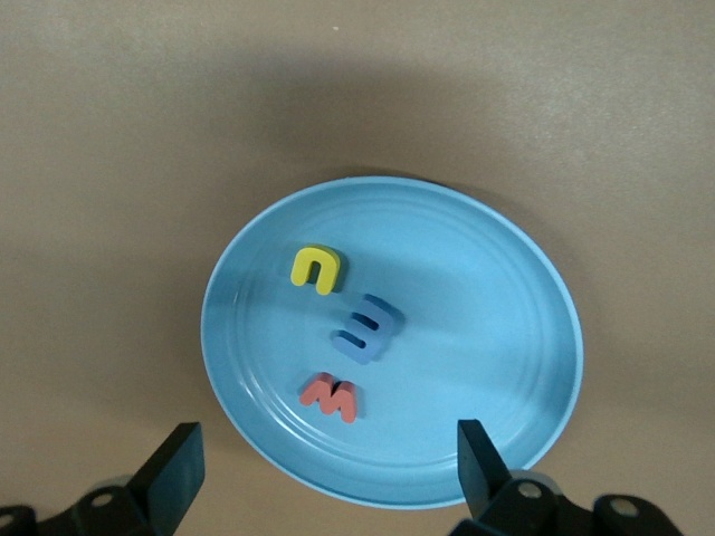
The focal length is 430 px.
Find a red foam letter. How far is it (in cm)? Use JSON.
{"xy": [318, 391], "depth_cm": 25.4}
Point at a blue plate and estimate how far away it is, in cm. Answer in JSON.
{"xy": [485, 346], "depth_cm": 23.1}
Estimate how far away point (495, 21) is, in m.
0.182
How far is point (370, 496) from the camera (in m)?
0.261
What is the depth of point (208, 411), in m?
0.291
